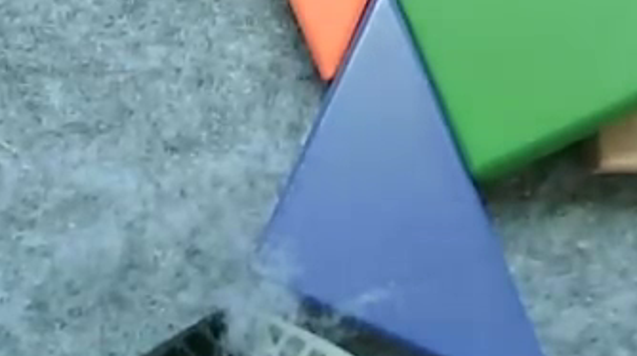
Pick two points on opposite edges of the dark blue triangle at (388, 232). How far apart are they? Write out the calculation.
Real size ≈ 3.0 cm
Edge pixels: (281, 279), (477, 194)
Size in pixels = √((477 − 281)² + (279 − 194)²) = 214 px
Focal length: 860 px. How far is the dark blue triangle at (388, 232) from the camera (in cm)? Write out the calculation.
Distance = focal length × real size / size in pixels = 860 × 3.0 / 214 = 12.1 cm
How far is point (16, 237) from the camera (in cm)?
13.6
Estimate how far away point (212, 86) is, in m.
0.135
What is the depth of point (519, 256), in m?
0.130
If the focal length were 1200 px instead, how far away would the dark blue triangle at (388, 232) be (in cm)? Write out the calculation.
Distance = focal length × real size / size in pixels = 1200 × 3.0 / 214 = 16.8 cm
